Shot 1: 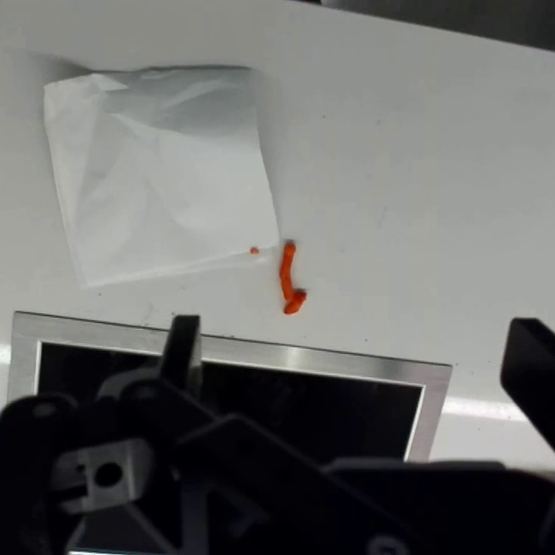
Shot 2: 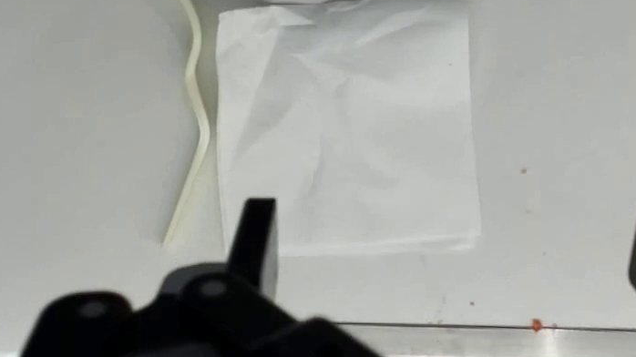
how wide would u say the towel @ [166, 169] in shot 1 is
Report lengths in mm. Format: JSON {"value_mm": 122}
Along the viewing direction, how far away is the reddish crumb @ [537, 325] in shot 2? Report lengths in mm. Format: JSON {"value_mm": 324}
